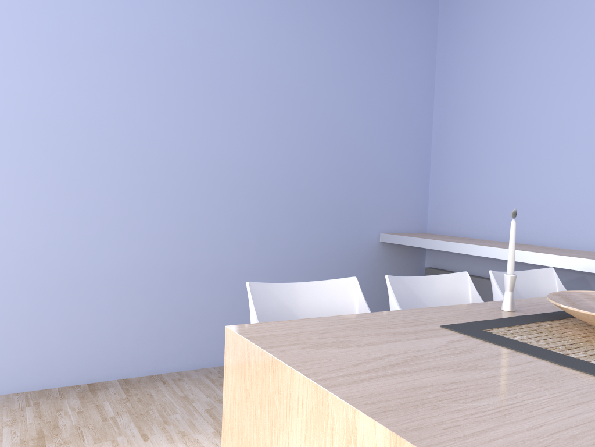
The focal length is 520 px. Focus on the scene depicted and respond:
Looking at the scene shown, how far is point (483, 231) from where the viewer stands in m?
3.54

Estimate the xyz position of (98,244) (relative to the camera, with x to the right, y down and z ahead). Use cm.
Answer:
(-109, 12, 283)

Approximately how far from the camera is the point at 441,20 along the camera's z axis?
12.8 ft

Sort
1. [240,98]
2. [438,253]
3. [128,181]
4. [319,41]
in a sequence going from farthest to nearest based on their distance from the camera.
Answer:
[438,253], [319,41], [240,98], [128,181]

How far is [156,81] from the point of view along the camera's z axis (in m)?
2.93

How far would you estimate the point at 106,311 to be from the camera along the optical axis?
2874 mm

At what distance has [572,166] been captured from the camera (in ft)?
9.81

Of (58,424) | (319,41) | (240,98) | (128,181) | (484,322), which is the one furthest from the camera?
(319,41)

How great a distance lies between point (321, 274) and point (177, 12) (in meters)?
1.88

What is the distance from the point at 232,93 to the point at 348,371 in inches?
95.3

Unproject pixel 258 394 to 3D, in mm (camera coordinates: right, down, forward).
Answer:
(-90, 398, 1204)

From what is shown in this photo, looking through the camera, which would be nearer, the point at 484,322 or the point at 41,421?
the point at 484,322

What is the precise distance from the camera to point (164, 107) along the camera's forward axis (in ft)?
9.72

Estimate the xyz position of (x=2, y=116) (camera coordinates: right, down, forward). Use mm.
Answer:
(-1472, -532, 2573)

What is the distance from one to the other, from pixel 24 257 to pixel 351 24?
8.29ft

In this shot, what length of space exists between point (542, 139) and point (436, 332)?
2.23 m

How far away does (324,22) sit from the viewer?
3.45 m

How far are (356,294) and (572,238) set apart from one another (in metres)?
1.78

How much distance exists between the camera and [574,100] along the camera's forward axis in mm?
2986

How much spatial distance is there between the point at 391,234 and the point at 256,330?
2.47m

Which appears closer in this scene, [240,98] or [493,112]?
[240,98]

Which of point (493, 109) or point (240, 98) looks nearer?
point (240, 98)

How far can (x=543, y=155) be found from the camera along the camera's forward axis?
10.3 ft
